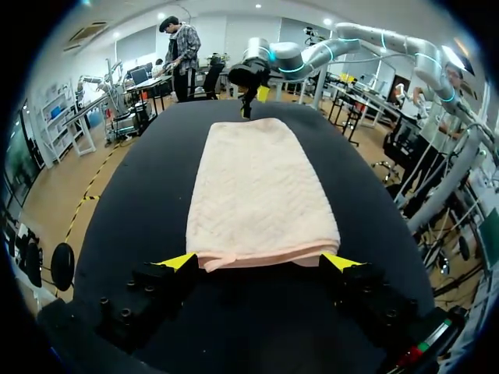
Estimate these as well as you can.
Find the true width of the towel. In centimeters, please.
20.2 cm, roughly.
